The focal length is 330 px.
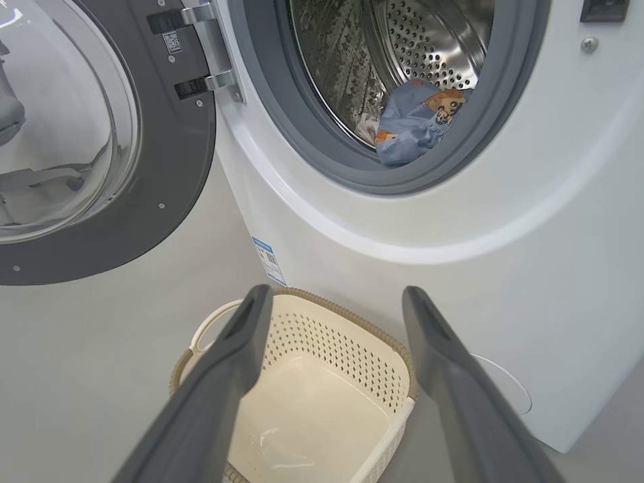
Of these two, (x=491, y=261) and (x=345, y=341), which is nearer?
(x=491, y=261)

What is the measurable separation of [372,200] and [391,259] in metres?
0.070

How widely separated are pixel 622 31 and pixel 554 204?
104 millimetres

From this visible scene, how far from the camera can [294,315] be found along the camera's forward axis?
492 millimetres

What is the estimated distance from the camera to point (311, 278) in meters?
0.527

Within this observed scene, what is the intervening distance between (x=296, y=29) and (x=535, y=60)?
28.8 centimetres

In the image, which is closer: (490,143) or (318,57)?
(490,143)

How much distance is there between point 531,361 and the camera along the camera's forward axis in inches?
11.97

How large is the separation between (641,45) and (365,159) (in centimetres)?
24.0

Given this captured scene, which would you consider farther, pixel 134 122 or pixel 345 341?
pixel 345 341

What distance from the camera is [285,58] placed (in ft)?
1.232

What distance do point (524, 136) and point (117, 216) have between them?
0.420 meters

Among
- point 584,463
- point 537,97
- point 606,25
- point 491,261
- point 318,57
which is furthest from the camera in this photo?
point 318,57

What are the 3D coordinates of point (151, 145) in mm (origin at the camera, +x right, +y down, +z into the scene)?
(-190, -108, 367)

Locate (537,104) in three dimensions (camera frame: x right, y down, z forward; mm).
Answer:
(139, -88, 205)

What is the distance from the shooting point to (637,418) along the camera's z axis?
1.235 feet

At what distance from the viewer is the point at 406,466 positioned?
389 mm

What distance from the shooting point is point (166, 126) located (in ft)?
1.200

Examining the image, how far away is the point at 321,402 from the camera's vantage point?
0.478 meters

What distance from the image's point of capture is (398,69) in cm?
55.6

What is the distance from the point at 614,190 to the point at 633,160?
0.020 m

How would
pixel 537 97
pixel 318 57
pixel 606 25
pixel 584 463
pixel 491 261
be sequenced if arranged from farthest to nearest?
pixel 318 57, pixel 584 463, pixel 491 261, pixel 537 97, pixel 606 25

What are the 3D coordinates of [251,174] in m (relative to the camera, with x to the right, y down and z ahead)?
(-0.100, -0.095, 0.465)
